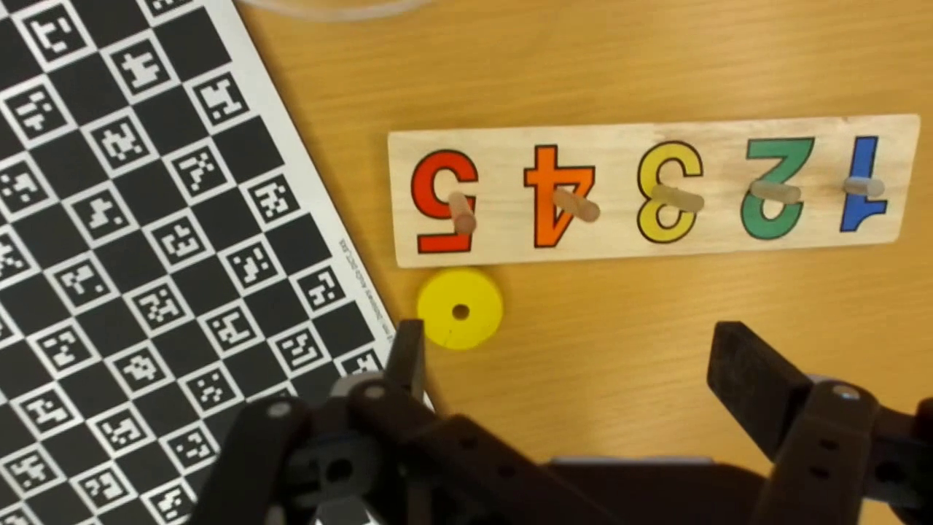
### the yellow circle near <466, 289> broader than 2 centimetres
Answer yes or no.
yes

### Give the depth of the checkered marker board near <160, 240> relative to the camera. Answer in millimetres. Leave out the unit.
207

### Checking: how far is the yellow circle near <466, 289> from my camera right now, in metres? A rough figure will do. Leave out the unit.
0.22

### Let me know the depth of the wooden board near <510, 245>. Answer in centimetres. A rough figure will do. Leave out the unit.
22

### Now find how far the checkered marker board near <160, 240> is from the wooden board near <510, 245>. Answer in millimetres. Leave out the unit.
136

